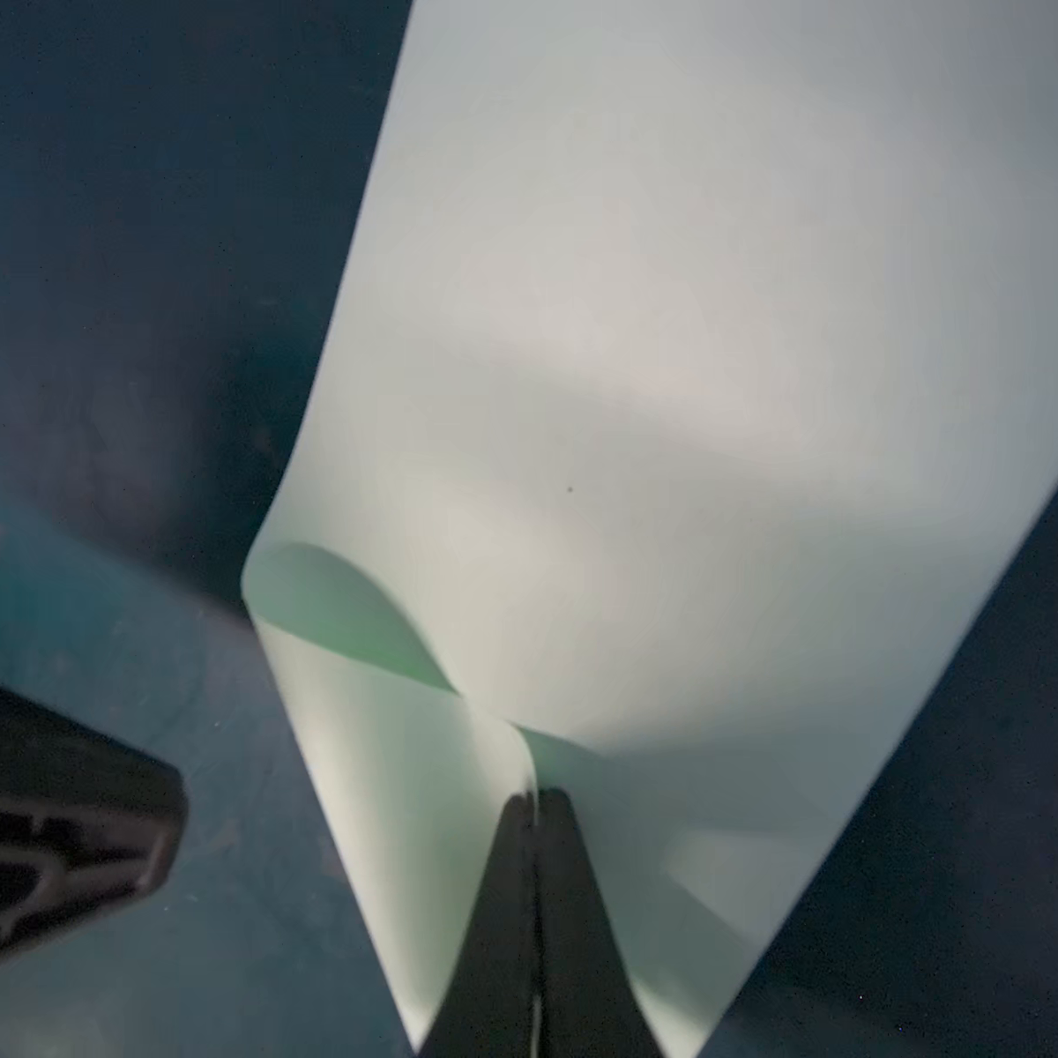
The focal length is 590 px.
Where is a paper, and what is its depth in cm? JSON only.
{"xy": [773, 266], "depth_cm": 7.6}
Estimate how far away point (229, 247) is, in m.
0.102
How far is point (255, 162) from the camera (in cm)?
9.8
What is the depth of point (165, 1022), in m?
0.136
